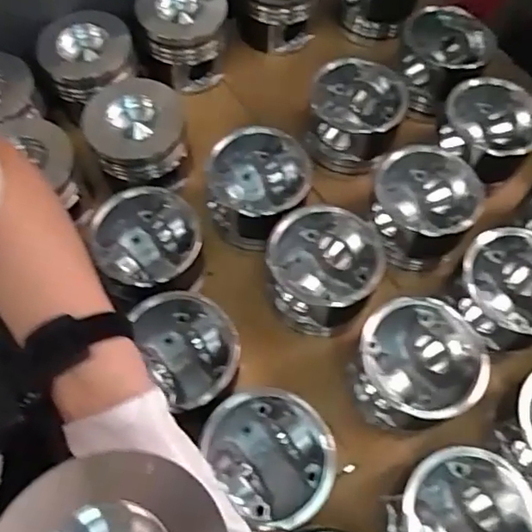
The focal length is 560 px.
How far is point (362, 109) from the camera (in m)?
0.64
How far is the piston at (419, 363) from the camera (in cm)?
54.7
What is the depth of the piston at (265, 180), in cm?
62.7
